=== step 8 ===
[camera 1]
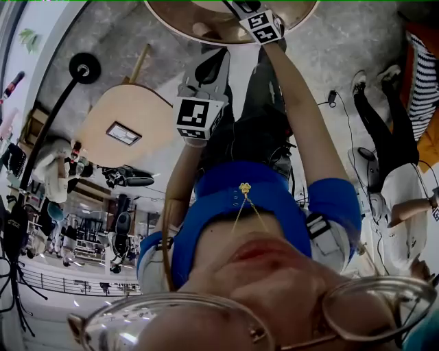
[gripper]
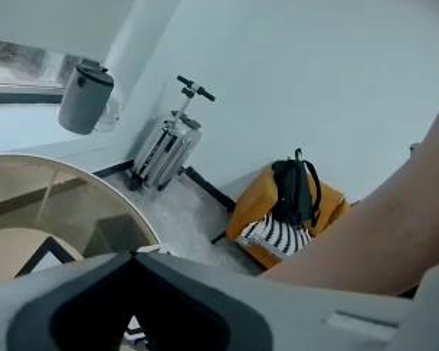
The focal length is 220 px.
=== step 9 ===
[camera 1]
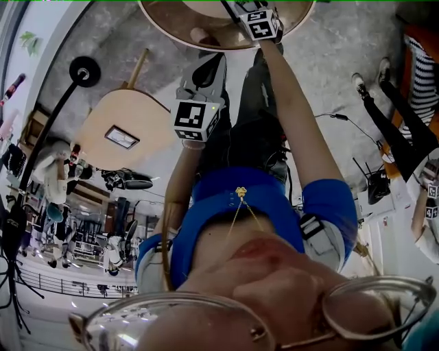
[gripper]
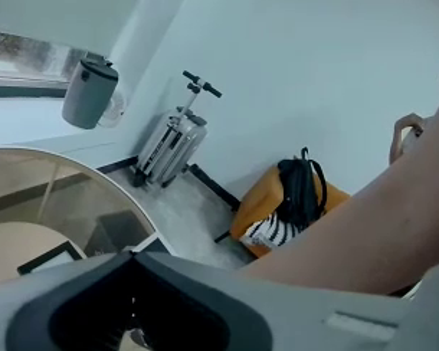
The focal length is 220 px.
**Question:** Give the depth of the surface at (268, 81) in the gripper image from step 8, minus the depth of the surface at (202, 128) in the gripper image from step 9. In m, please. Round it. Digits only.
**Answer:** 0.4

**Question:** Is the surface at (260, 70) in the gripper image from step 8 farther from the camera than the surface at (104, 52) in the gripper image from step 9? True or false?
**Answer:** True.

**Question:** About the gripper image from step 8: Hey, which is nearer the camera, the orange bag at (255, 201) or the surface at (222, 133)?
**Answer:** orange bag at (255, 201)

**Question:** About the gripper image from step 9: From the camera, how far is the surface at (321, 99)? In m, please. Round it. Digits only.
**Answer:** 1.8

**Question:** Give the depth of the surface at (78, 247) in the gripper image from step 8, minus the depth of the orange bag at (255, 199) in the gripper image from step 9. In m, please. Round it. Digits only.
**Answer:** -0.9

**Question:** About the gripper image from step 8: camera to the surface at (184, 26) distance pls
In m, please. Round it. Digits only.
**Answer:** 0.9

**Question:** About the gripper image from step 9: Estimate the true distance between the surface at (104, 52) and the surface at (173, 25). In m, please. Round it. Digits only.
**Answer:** 0.4

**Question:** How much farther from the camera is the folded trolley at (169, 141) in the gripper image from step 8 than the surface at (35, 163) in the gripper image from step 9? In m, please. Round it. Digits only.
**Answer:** 0.8

